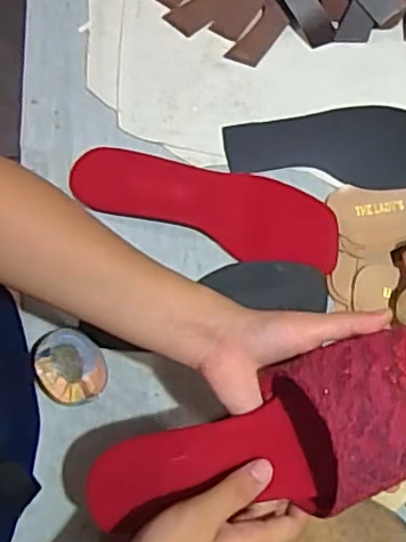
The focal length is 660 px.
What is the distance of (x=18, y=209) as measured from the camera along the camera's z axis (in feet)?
1.335

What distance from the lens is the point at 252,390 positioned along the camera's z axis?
0.427 meters

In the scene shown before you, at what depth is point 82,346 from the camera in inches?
21.15

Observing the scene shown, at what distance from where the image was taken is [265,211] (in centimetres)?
58.5

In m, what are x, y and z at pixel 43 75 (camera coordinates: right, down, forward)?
(-0.146, -0.181, 0.615)

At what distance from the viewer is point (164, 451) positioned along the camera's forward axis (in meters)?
0.431

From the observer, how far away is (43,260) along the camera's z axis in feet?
1.366

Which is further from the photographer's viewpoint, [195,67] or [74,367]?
[195,67]

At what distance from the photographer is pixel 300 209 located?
0.583 meters

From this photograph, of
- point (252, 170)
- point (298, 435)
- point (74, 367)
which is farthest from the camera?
point (252, 170)

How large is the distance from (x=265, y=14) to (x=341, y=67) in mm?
90

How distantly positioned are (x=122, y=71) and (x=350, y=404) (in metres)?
0.397

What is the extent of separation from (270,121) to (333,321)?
0.864 feet

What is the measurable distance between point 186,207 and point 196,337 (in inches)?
7.39

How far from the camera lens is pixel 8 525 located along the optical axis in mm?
488

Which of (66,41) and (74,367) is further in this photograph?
(66,41)

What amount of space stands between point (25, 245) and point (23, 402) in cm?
14.9

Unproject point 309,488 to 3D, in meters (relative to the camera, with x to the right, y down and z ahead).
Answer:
(0.065, 0.131, 0.405)

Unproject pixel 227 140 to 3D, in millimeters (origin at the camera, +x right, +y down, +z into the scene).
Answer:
(23, -121, 607)

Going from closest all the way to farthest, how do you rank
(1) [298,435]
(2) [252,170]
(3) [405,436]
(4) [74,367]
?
(3) [405,436], (1) [298,435], (4) [74,367], (2) [252,170]

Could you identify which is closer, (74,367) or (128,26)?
(74,367)

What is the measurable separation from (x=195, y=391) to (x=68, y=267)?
0.199m

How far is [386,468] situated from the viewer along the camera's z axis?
0.369 m
